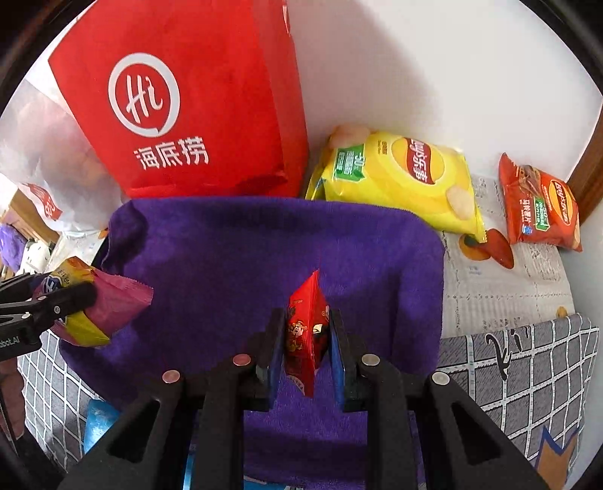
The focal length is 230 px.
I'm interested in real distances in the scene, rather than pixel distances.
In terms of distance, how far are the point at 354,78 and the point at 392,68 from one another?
0.043 meters

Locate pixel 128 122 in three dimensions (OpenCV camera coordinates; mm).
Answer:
(-159, -121, 136)

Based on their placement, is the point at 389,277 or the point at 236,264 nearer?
the point at 389,277

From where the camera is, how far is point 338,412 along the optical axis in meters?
0.129

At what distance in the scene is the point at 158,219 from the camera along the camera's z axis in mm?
231

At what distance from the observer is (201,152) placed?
166 mm

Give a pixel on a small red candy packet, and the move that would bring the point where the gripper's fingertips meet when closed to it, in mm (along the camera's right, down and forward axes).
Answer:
[306,328], offset (-1, -6, -34)

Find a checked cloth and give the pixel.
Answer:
[528,369]

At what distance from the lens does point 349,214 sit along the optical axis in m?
0.188

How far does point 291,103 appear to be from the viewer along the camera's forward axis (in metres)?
0.166

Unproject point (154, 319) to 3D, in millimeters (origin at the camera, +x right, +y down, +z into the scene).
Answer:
(-140, 58, 177)

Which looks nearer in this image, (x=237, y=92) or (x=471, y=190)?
(x=237, y=92)

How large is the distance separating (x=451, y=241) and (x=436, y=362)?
0.449 ft

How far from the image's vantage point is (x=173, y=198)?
0.213 metres

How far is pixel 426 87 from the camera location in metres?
0.175

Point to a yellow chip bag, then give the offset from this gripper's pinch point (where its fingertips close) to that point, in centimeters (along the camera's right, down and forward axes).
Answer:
(403,181), offset (8.9, -10.6, 6.4)

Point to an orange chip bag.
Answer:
(539, 207)

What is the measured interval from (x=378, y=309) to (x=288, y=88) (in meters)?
0.188

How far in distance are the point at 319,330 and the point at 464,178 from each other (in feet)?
0.735

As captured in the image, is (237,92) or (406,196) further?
(406,196)

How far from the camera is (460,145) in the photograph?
223mm
